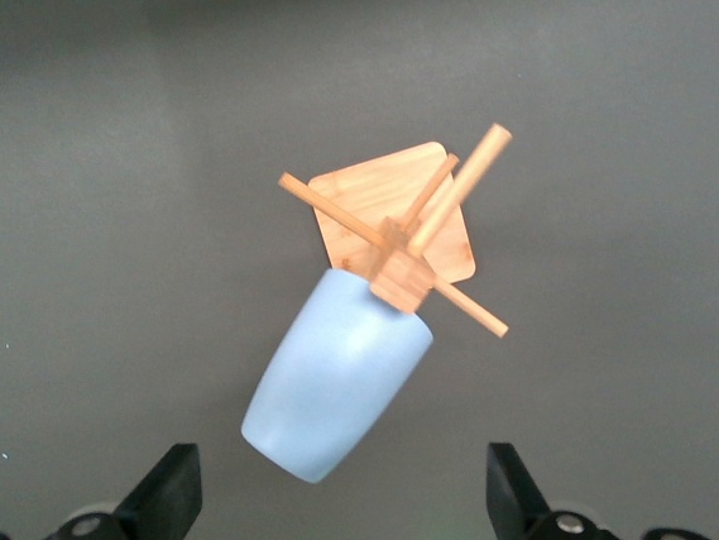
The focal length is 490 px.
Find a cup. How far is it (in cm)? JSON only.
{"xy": [350, 349], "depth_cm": 25.9}
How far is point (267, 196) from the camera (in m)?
0.570
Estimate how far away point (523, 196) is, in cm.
56.5
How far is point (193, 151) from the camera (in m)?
0.562
